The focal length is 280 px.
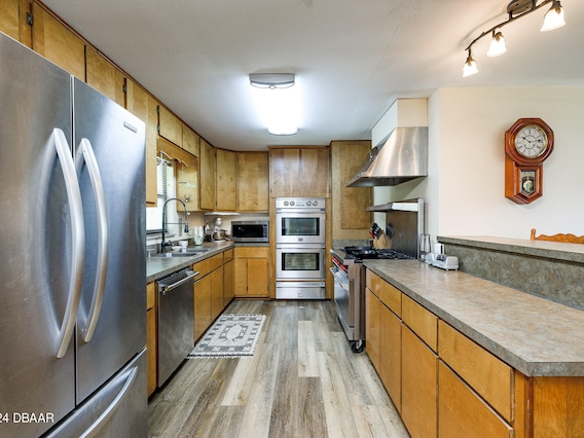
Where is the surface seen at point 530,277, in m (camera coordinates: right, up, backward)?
(1.26, -0.31, -1.43)

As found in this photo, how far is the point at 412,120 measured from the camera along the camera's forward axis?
2614mm

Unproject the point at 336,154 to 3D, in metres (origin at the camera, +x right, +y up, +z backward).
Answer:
(0.68, 0.97, -4.16)

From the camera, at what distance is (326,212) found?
437 centimetres

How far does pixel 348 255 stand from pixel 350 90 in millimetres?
1638

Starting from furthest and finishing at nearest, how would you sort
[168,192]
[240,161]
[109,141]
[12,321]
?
[240,161] > [168,192] > [109,141] > [12,321]

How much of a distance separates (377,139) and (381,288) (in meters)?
2.00

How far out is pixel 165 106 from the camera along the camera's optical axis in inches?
110

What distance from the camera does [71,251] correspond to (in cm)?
91

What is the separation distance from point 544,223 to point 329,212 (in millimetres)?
2570

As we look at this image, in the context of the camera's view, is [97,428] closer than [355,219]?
Yes

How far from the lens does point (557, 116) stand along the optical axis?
2.31 m

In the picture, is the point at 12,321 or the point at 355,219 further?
the point at 355,219

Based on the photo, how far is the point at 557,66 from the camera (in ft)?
6.56

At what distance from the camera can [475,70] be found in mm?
1719

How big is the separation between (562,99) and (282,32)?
2462 mm

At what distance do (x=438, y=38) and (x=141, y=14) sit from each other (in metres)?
1.73

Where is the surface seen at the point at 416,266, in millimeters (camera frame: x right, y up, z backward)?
(1006, -384, -2202)

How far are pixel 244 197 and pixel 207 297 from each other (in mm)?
2014

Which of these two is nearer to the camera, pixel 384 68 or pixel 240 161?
pixel 384 68

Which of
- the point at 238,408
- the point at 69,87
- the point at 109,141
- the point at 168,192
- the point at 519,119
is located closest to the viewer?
the point at 69,87

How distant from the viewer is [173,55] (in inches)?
75.2

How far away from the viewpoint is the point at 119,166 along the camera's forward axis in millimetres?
1194
